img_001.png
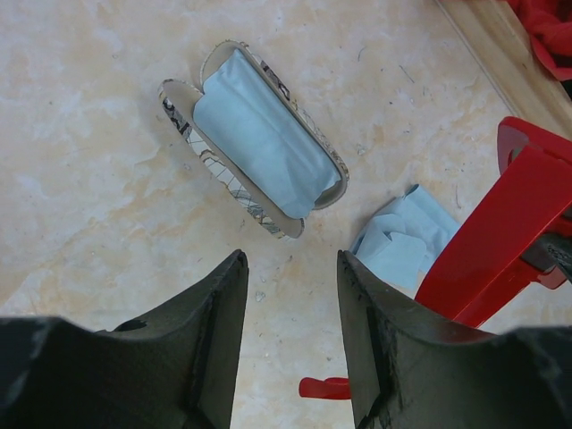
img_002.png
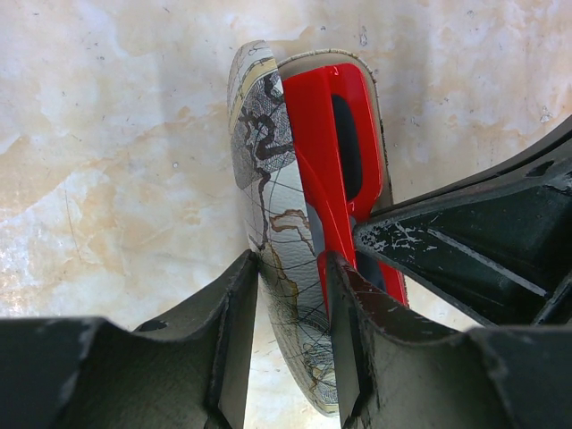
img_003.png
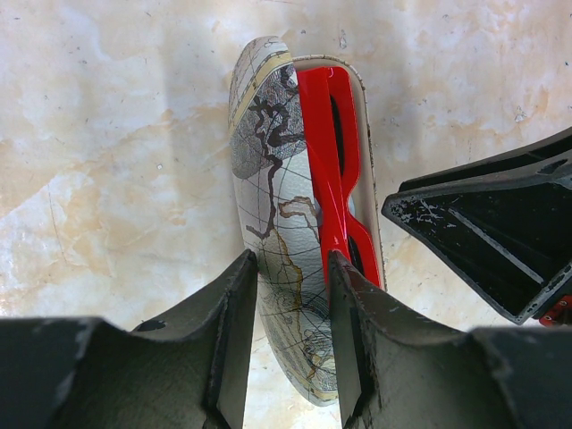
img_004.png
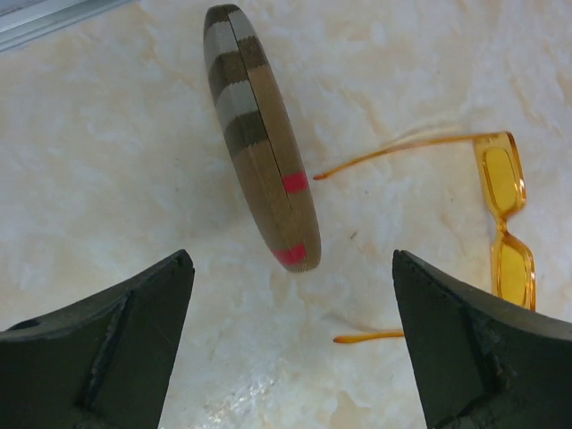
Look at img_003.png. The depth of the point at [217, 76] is eighteen centimetres.
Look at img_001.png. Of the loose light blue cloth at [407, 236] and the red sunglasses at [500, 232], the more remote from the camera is the loose light blue cloth.
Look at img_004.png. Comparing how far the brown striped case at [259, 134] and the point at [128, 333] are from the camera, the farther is the brown striped case at [259, 134].
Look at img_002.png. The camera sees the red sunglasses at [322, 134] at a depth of fourteen centimetres.
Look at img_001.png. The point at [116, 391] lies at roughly five centimetres from the camera.
